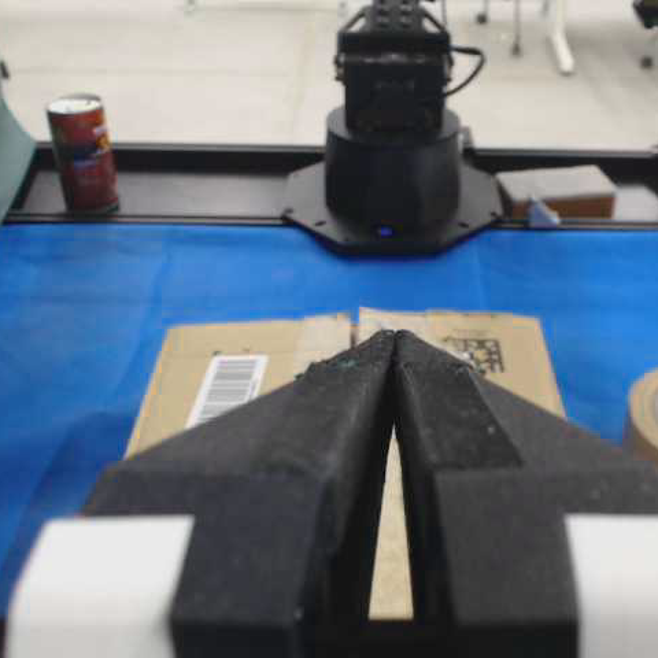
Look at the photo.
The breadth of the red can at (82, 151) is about 5.3 cm.
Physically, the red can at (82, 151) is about 11.3 cm in length.
